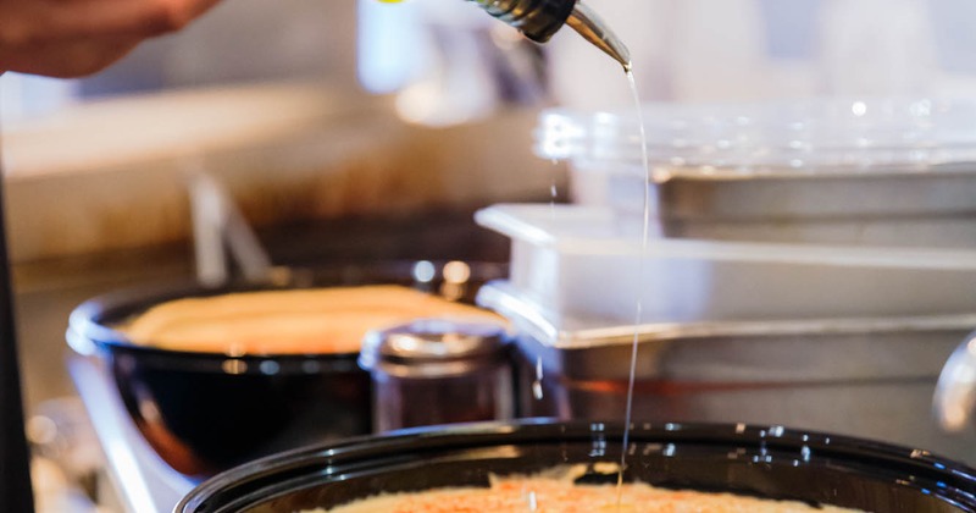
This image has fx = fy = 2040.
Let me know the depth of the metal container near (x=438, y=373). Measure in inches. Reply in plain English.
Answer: Depth: 37.7 in.
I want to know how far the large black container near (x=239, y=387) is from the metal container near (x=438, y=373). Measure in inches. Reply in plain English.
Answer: Approximately 4.6 in.
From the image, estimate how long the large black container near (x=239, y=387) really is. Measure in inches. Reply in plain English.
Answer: Looks like 8.0 in.
